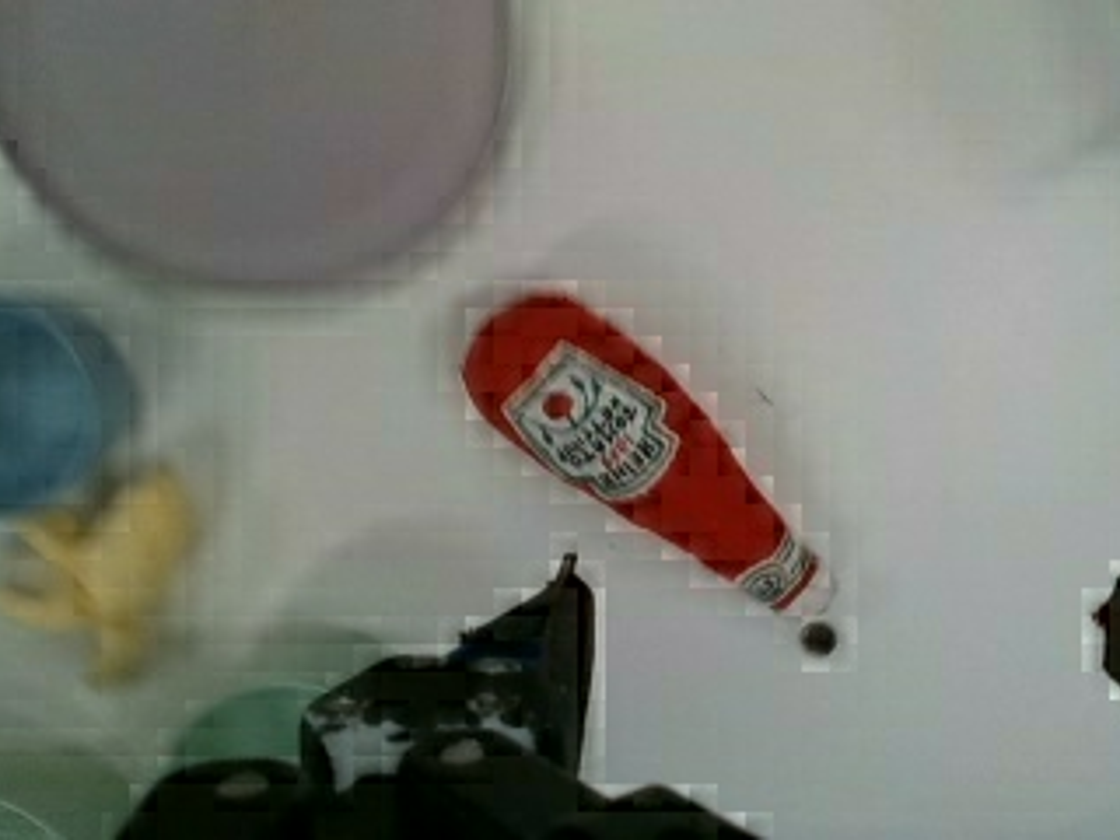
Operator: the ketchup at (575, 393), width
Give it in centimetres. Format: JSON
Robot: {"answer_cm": 5.5}
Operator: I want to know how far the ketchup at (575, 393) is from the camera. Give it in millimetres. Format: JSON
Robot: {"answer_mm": 439}
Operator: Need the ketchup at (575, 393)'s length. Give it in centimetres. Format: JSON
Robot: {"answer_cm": 19.0}
